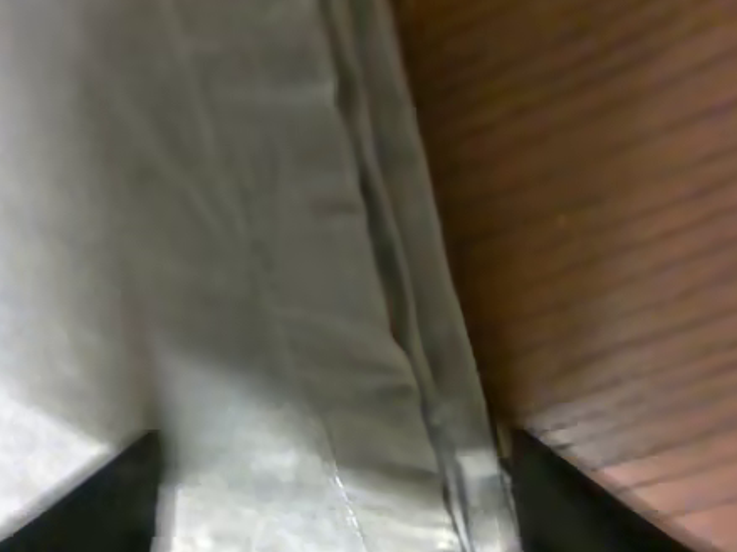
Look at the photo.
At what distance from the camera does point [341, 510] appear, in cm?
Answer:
Approx. 10.1 centimetres.
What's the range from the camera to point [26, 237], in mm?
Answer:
Approx. 82 millimetres.
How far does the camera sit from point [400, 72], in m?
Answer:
Approx. 0.075 metres.
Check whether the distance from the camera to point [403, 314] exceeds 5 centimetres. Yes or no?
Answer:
Yes.
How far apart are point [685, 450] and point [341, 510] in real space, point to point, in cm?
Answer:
Approx. 6.1 centimetres.
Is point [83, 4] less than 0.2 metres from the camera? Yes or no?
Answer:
Yes.
